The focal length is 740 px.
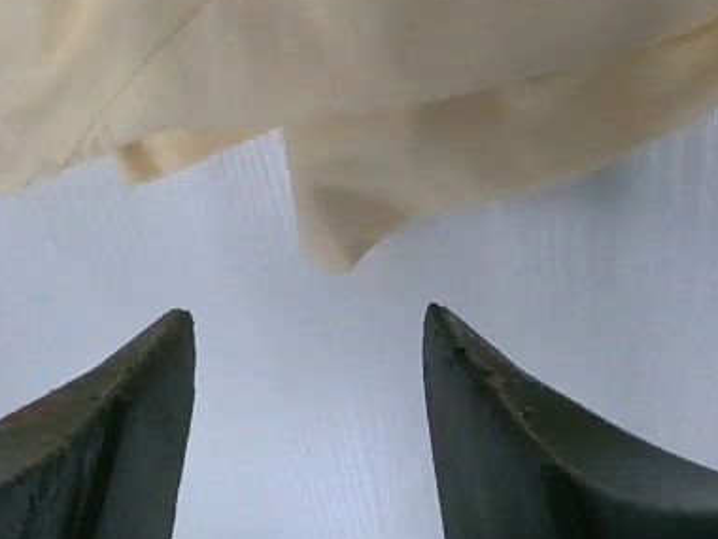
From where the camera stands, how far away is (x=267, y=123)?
19.1 cm

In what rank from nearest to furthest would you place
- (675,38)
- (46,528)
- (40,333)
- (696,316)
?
(46,528), (675,38), (696,316), (40,333)

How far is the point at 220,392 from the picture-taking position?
0.251 m

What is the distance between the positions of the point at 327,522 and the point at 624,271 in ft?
0.467

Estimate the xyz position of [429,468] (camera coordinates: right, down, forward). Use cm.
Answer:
(2.1, 6.0, 23.0)

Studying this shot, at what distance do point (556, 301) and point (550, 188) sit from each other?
3.0 cm

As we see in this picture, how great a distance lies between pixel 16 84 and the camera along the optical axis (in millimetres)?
217

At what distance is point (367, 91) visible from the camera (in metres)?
0.177

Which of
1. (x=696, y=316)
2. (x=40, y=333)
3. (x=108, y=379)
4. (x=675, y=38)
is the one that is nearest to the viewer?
(x=108, y=379)

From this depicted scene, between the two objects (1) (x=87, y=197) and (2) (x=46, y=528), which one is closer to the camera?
(2) (x=46, y=528)

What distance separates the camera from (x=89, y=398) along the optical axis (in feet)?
0.313

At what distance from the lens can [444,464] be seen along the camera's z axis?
124 millimetres

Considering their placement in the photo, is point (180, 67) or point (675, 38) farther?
point (180, 67)

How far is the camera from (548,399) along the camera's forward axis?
0.324 ft

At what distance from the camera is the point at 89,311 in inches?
10.12

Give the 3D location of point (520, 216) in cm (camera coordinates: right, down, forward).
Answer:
(3.9, -1.3, 18.0)

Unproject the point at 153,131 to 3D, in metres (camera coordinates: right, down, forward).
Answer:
(-0.058, -0.039, 0.206)

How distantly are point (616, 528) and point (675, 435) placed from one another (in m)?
0.151

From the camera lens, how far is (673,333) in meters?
0.179

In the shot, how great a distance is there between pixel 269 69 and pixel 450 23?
0.048 m

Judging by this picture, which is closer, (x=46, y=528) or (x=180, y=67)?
(x=46, y=528)

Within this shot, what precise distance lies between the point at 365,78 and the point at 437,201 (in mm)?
35

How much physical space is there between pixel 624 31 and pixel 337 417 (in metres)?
0.142
